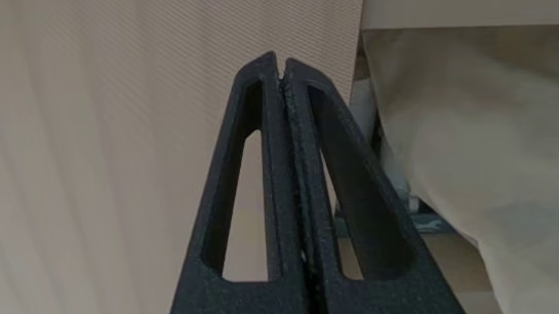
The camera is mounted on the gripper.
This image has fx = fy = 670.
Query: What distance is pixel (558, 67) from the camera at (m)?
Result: 0.783
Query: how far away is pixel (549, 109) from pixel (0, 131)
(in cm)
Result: 58.2
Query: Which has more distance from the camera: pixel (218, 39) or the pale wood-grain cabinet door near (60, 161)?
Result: pale wood-grain cabinet door near (60, 161)
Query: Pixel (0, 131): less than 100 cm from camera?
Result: yes
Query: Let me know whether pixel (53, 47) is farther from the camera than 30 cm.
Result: yes
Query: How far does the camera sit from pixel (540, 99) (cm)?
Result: 77.3
